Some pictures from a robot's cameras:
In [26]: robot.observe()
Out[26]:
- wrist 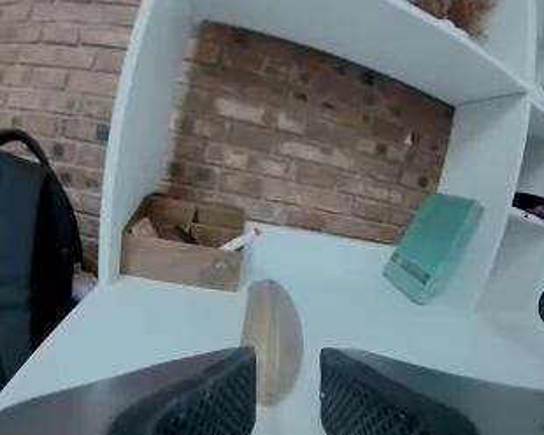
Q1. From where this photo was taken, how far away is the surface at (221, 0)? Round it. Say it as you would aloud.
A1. Forty-one centimetres

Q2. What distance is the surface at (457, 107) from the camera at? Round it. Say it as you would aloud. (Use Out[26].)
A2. Fifty-nine centimetres

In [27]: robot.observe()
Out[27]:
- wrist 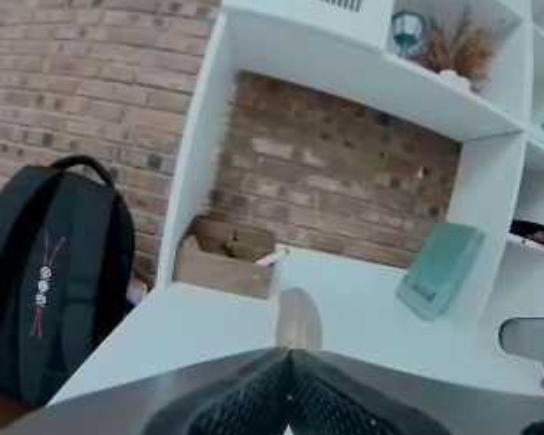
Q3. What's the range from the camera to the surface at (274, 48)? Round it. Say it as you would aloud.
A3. Fifty centimetres

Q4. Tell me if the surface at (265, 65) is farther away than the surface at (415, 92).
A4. Yep

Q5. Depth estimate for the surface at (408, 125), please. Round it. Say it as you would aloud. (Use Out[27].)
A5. Seventy-five centimetres

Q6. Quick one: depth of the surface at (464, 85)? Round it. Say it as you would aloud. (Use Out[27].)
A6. Fifty-one centimetres

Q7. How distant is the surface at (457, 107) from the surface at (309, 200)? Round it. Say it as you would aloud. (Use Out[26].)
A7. Forty-eight centimetres

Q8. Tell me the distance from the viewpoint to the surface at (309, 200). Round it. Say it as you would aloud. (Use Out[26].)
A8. Sixty-nine centimetres

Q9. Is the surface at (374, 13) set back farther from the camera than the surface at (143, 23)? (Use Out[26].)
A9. Yep

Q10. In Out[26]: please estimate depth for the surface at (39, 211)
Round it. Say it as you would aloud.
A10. Thirty-two centimetres

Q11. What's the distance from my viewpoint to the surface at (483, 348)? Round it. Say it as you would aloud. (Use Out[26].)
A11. Thirty-seven centimetres

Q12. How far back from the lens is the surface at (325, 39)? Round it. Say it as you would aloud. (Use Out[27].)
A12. Forty-two centimetres

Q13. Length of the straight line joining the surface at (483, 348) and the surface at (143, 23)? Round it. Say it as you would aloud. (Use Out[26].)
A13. Seventy-four centimetres

